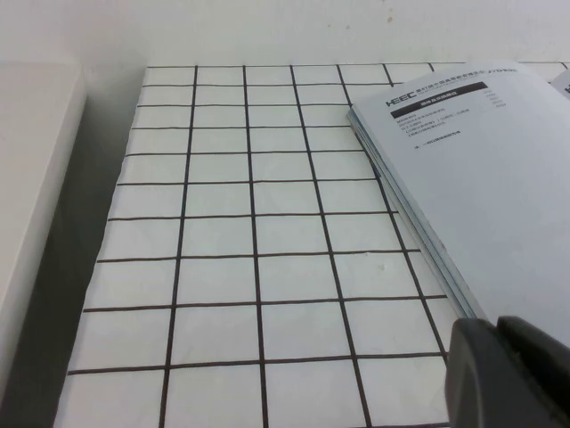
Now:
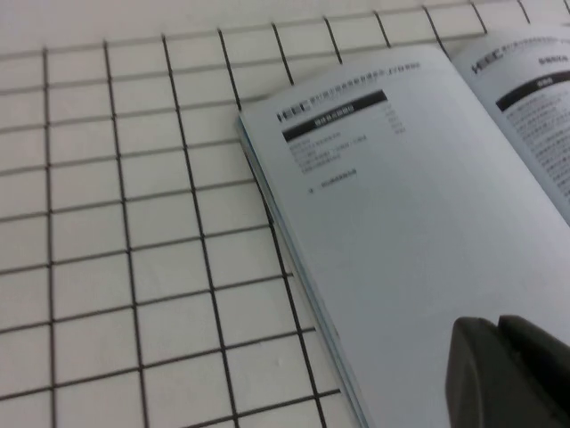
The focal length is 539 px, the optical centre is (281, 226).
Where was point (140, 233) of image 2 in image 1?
[261, 172]
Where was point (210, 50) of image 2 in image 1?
[328, 75]
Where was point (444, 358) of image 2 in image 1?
[553, 283]
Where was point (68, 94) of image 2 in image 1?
[211, 91]
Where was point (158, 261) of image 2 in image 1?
[276, 191]
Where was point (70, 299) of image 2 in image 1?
[200, 205]
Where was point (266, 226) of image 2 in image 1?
[373, 179]
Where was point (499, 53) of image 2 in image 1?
out of view
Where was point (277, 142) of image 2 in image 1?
[385, 119]
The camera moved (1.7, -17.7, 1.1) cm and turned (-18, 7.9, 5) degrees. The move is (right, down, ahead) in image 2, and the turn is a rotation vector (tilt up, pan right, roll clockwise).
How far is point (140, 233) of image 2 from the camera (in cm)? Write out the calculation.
Match in image 1: (261, 172)
Lens distortion: small
Without the rotation = (261, 172) rotated by (18, -7.9, -5) degrees = (167, -8)
Disparity in y = -8 - 233 = -241 px
Pixels from centre = -8 - 226 = -234 px
Depth = (focal length * move down - pixels from centre * move ahead) / disparity = (539 * (-17.7) - (-234) * 1.1) / (-241) = (-9540.3 - (-257.4)) / (-241) = -9282.9 / (-241) = 38.5 cm
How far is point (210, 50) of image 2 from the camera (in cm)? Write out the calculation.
Match in image 1: (328, 75)
Lens distortion: small
Without the rotation = (328, 75) rotated by (18, -7.9, -5) degrees = (231, -133)
Disparity in y = -133 - 50 = -183 px
Pixels from centre = -133 - 226 = -359 px
Depth = (focal length * move down - pixels from centre * move ahead) / disparity = (539 * (-17.7) - (-359) * 1.1) / (-183) = (-9540.3 - (-394.9)) / (-183) = -9145.4 / (-183) = 50.0 cm
